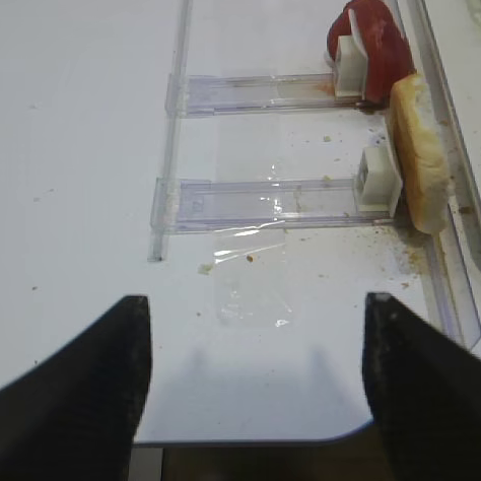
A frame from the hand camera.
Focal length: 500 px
### From the tips of the fingers, how far forward along the approach axis is the tomato slice at (387, 47)? No need to be exact.
~0.24 metres

### Work out how far left or right the tomato slice at (387, 47) is from the claw. No need to be exact.
right 0.09 metres

### Determine the vertical component, in the gripper camera image, of the tomato slice at (387, 47)'s offset from the gripper's pointing line. No need to be exact.
up 0.05 metres

